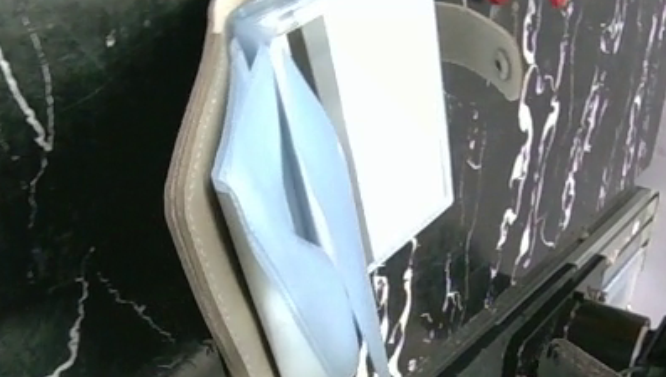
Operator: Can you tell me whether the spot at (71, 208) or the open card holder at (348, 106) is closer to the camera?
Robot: the spot at (71, 208)
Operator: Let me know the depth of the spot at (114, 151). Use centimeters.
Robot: 17.0 cm
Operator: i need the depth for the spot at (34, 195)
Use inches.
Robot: 6.1 in
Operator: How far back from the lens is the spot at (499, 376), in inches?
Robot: 18.2 in
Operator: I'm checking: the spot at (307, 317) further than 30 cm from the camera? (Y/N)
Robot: N
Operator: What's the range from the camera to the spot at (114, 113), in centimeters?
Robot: 16.8 cm
